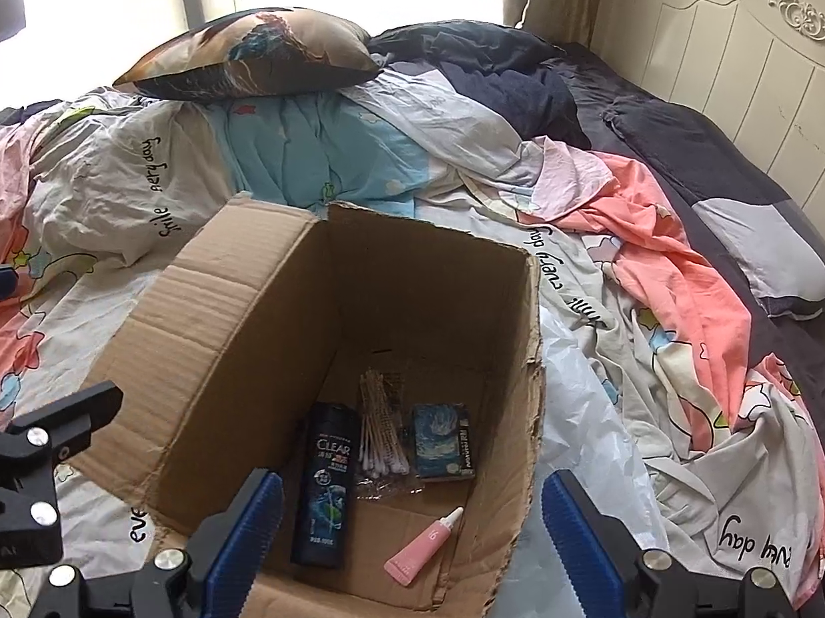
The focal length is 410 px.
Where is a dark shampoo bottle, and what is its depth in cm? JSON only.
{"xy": [326, 486], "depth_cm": 29.3}
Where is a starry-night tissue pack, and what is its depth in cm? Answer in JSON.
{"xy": [443, 443], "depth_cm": 32.2}
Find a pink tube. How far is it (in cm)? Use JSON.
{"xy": [421, 546], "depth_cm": 28.6}
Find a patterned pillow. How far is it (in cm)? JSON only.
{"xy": [258, 56], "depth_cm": 40.9}
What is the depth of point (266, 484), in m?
0.104
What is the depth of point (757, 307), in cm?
45.4
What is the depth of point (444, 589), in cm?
28.0
